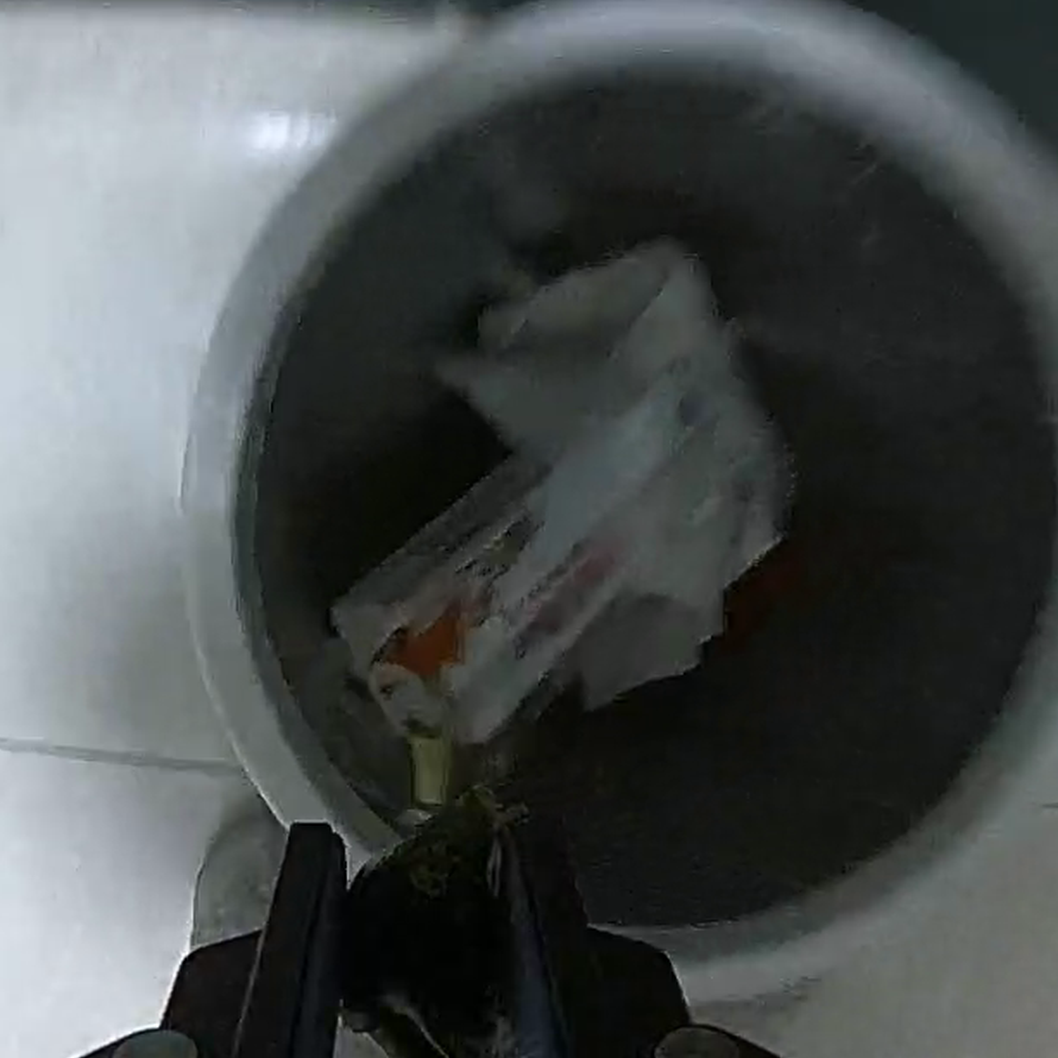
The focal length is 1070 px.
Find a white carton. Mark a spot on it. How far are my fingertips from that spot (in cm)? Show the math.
Where the fingertips would meet: pixel (436, 858), depth ≈ 13.1 cm
White carton: pixel (547, 546), depth ≈ 29.8 cm
Forward = object depth - fingertip depth = 29.8 - 13.1 = 16.7 cm
Right of the fingertips ≈ 3.1 cm
Down from the fingertips ≈ -4.5 cm
Straight-line distance = sqrt(forward^2 + right^2 + down^2) = sqrt(16.7^2 + 3.1^2 + (-4.5)^2) = 17.6 cm
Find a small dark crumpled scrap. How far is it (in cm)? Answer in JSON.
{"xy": [435, 934], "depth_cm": 12.1}
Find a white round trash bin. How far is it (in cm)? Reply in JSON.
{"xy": [220, 442], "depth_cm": 23.3}
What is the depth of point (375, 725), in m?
0.29
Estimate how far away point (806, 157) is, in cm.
26.0
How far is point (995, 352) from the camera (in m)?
0.27
